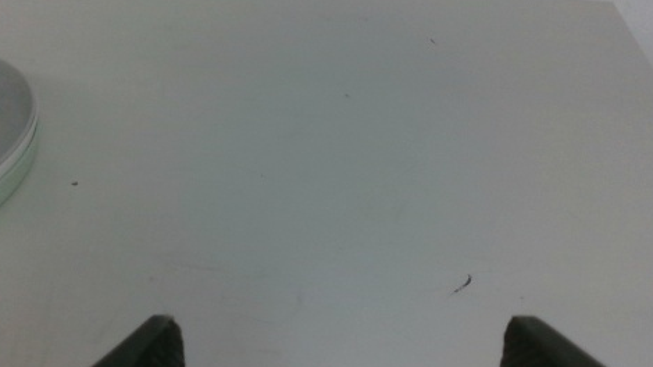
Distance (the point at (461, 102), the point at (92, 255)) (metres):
0.26
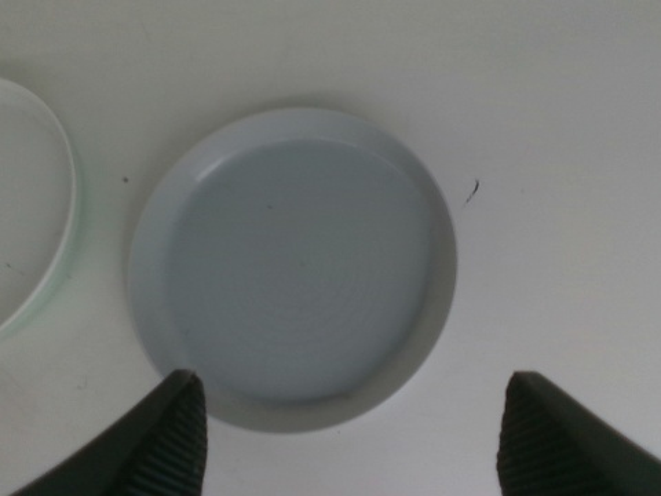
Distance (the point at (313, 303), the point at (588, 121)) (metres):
0.18
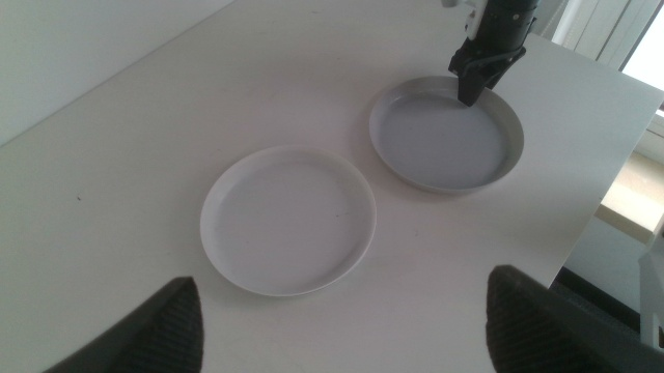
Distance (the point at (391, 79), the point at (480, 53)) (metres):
0.16
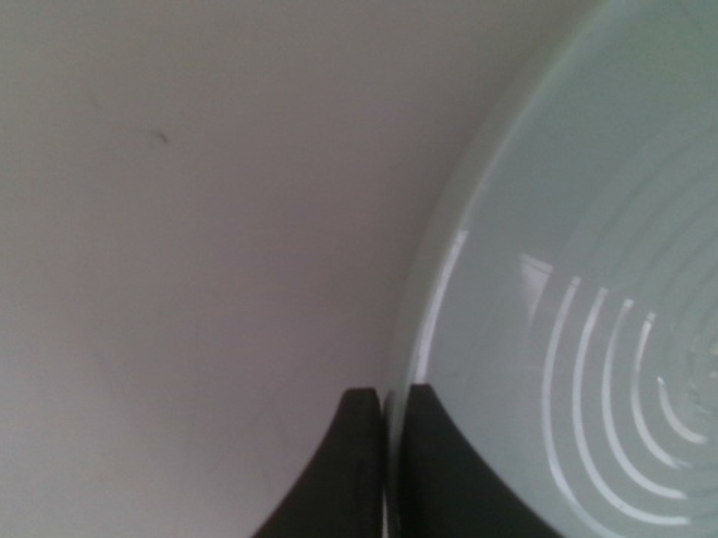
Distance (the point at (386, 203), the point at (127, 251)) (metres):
0.05
